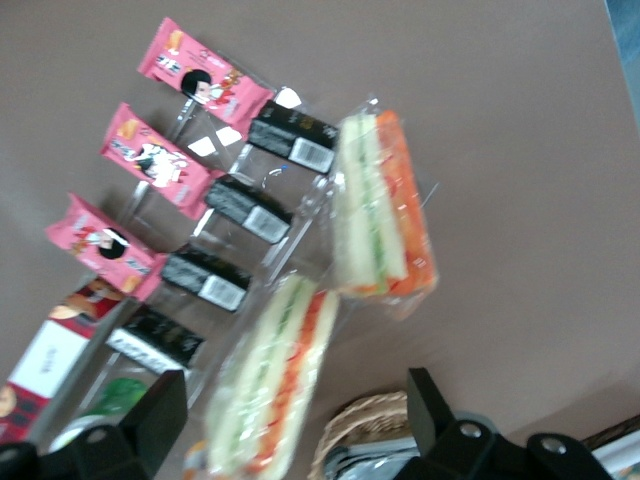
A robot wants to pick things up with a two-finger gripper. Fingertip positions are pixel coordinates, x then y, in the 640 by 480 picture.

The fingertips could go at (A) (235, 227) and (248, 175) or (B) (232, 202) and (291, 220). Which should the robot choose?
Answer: A

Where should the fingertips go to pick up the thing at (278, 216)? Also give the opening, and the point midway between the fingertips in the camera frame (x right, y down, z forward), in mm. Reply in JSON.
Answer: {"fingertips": [[238, 231], [268, 180]], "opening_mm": 54, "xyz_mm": [-63, -30, 344]}

